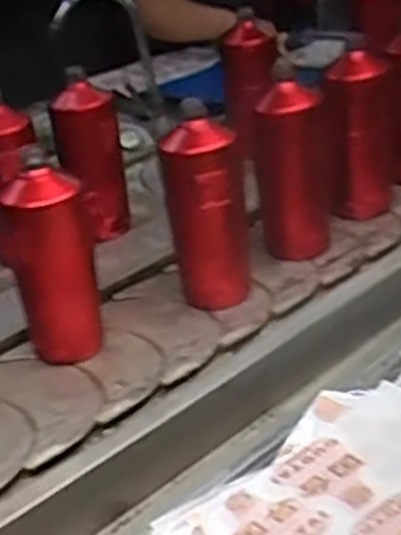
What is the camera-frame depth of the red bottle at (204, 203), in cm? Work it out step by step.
Edges: (190, 97), (224, 310)
Real span parallel to the image plane ≈ 22.3 cm
Span in pixels = √((224 − 190)² + (310 − 97)²) = 216 px
Focal length ≈ 840 px
Distance = focal length × real span / span in pixels = 840 × 22.3 / 216 = 86.7 cm
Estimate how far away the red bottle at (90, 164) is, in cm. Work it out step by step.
Edges: (75, 65), (101, 242)
Real span parallel to the image plane ≈ 22.2 cm
Span in pixels = √((101 − 75)² + (242 − 65)²) = 179 px
Distance = focal length × real span / span in pixels = 840 × 22.2 / 179 = 104.2 cm
